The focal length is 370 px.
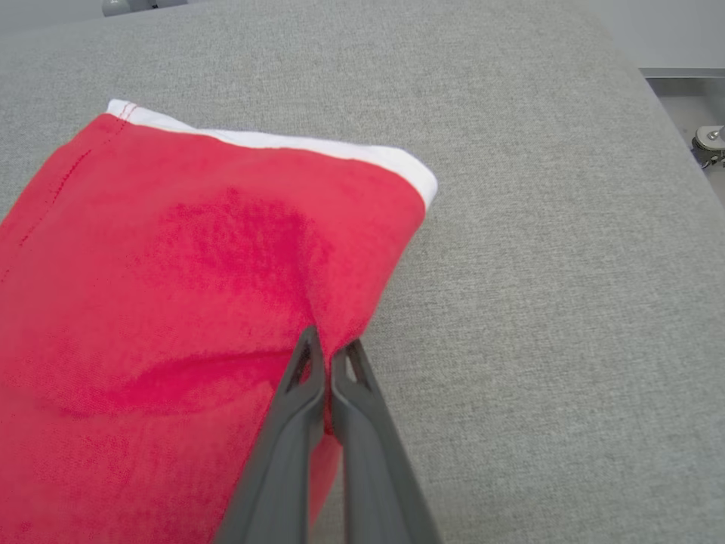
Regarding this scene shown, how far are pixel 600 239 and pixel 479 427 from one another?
104 mm

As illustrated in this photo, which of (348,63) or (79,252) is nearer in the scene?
(79,252)

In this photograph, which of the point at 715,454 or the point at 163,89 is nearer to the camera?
the point at 715,454

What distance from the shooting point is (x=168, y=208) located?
0.14 meters

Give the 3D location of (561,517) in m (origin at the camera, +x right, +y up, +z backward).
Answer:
(0.067, -0.083, -0.125)

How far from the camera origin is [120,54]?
0.779 feet

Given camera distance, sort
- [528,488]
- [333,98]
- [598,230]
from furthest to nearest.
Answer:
[333,98], [598,230], [528,488]

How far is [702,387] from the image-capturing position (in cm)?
14.8

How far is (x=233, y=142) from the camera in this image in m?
0.17

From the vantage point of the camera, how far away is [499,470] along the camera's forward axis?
13.0cm

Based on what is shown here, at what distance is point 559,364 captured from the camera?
15.0cm

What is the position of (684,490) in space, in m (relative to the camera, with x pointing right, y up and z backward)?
(0.113, -0.076, -0.131)

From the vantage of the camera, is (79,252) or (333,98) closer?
(79,252)

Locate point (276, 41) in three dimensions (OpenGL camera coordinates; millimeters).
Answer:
(-56, 147, -244)

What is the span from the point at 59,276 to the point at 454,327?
0.16 meters

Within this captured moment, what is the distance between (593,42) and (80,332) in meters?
0.33

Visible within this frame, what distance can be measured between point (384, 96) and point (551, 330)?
15.2cm

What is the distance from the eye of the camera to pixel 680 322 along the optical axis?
162 mm

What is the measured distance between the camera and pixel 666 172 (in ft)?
0.67

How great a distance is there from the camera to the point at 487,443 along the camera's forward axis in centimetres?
13.4

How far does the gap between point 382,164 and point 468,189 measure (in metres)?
0.06

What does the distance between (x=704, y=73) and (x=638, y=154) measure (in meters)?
0.67

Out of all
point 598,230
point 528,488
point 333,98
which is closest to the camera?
point 528,488
